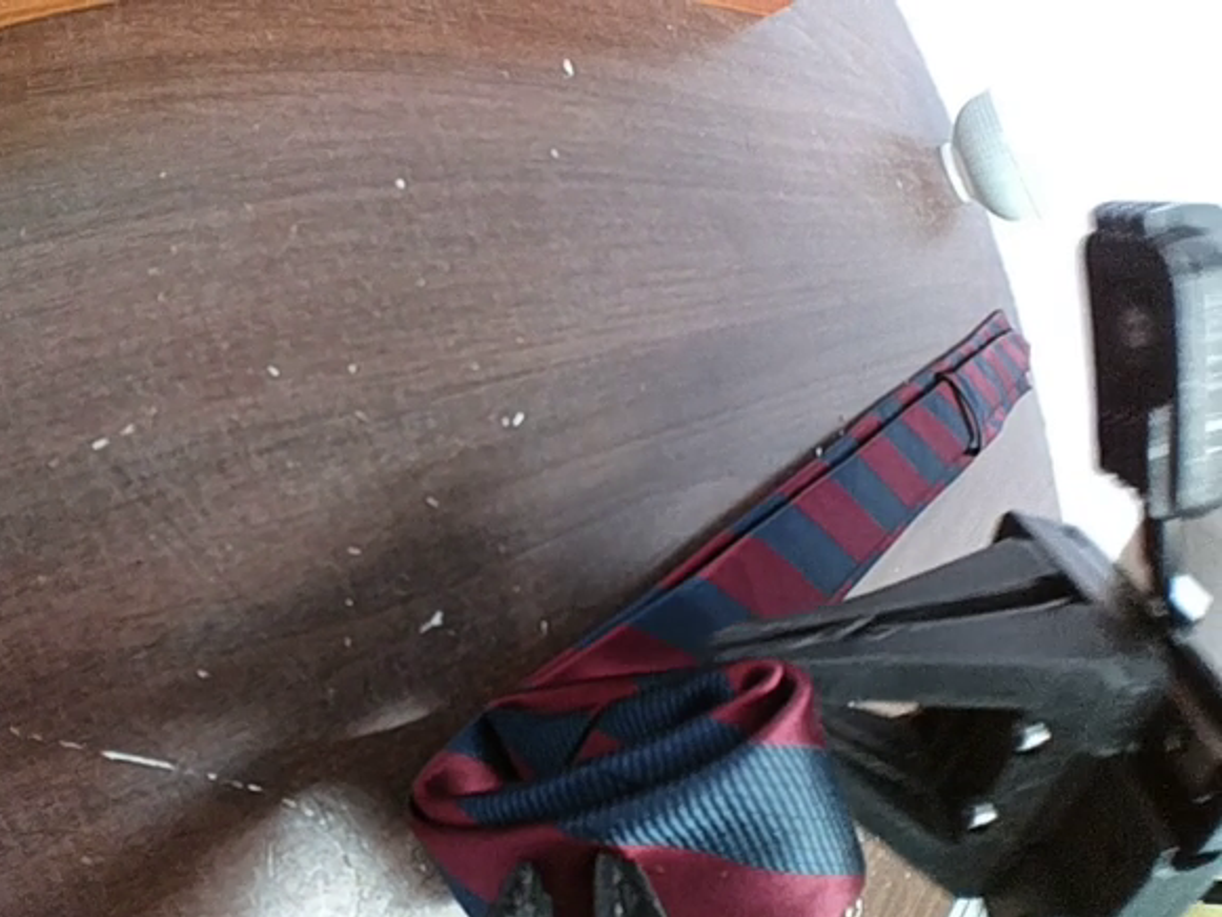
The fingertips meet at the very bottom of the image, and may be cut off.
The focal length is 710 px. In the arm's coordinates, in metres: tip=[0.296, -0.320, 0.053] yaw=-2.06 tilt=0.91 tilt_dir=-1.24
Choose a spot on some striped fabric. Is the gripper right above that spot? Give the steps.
Striped fabric: at (663, 758)
Going straight down, the gripper lands at: (575, 886)
Offset right in the picture ≈ 0.008 m
Offset up in the picture ≈ 0.020 m
Picture right, in the arm's axes = (cos(yaw), sin(yaw)) = (cos(-2.06), sin(-2.06)) = (-0.470, -0.883)
Picture up, in the arm's axes = (-sin(yaw), cos(yaw)) = (0.883, -0.470)
Move = offset right · picture right + offset up · picture up = 0.008 · (-0.470, -0.883) + 0.020 · (0.883, -0.470) = (0.014, -0.016) m
New position = tip + move = (0.296, -0.320) + (0.014, -0.016) = (0.310, -0.336) m
Distance to move = √(0.014² + (-0.016)²) = 0.021 m
Lined up (within 0.02 m)? 0.021 ≥ 0.02, so no
